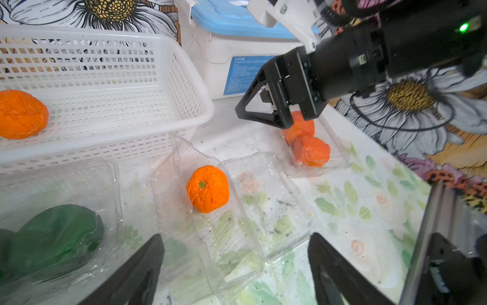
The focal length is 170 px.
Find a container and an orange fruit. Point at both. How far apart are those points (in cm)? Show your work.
Container: pixel (229, 45), depth: about 34.3 cm
Orange fruit: pixel (310, 149), depth: about 33.6 cm
Gap across the image: about 25.3 cm
Depth gap = 34.3 - 33.6 = 0.7 cm
Total distance = sqrt(gap across the image^2 + depth gap^2) = sqrt(25.3^2 + 0.7^2) = 25.3 cm
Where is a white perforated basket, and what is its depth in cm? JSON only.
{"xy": [119, 85], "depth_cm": 38.1}
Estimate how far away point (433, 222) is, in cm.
38.0
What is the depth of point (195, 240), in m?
0.246
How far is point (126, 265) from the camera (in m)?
0.072
